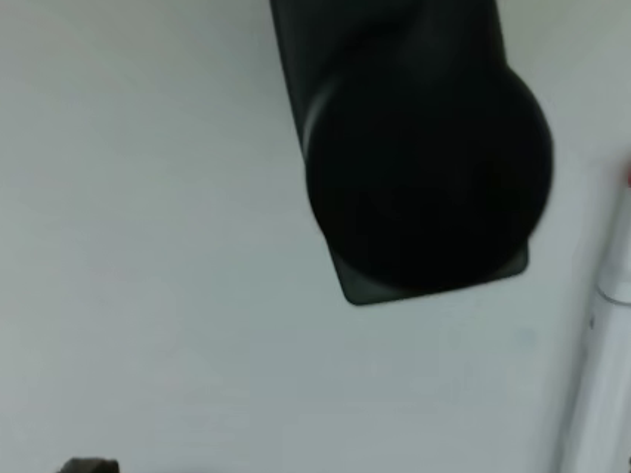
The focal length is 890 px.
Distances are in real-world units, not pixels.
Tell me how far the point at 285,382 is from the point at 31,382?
0.068 meters

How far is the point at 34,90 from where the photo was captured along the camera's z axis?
0.692 feet

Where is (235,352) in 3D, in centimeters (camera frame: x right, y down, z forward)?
(-2.2, 3.2, 24.6)

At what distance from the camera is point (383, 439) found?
0.275 m

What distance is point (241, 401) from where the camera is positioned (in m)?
0.256

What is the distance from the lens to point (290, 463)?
0.271 m

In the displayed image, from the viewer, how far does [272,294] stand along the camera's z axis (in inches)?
9.30

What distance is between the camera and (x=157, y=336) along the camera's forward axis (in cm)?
24.1

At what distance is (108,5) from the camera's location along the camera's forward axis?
0.204 m

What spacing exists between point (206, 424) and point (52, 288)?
2.38 inches

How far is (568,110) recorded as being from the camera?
0.725 feet

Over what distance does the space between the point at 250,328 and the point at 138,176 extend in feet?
0.170

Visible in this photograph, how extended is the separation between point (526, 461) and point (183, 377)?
11.4 cm

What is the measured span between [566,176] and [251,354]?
0.097 metres

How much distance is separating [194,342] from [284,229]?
0.042 m

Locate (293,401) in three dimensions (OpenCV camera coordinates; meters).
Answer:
(-0.006, 0.048, 0.259)

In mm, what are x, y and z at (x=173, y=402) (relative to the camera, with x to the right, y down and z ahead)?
(-40, 47, 253)

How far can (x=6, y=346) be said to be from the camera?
239mm
